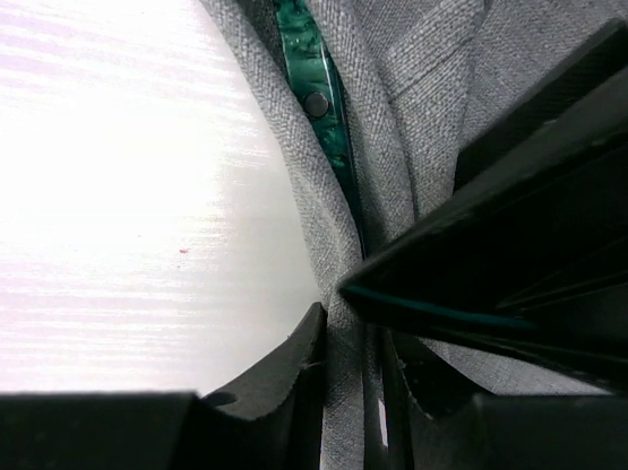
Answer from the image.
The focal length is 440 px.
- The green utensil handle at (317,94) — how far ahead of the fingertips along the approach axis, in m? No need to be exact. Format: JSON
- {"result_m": 0.03}
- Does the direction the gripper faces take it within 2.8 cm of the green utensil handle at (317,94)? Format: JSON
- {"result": false}
